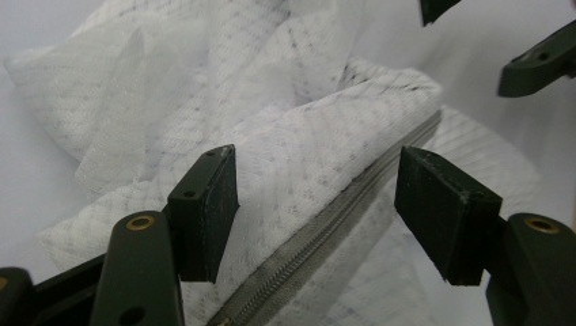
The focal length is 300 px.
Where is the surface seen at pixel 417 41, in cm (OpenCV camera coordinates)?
(10.6, -10.0, 24.1)

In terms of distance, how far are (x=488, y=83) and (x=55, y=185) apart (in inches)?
11.68

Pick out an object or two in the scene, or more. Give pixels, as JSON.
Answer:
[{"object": "zipper", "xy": [326, 234]}]

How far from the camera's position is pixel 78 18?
0.579ft

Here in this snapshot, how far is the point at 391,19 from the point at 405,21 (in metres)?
0.013

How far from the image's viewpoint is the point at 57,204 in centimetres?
12.7

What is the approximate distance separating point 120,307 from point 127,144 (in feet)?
0.315

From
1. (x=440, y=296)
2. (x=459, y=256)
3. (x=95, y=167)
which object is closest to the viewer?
(x=459, y=256)

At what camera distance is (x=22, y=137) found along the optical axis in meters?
0.138

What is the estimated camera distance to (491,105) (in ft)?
0.747

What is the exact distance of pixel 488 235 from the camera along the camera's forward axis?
0.220 feet

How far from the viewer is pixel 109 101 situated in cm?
13.5

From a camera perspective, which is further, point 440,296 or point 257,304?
point 440,296

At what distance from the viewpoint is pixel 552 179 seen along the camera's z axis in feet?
0.691

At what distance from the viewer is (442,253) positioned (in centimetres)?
7.1

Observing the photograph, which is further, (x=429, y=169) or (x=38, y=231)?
(x=38, y=231)

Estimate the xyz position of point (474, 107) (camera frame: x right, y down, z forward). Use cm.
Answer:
(14.1, -4.2, 22.2)

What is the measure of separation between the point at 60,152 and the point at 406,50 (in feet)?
0.775
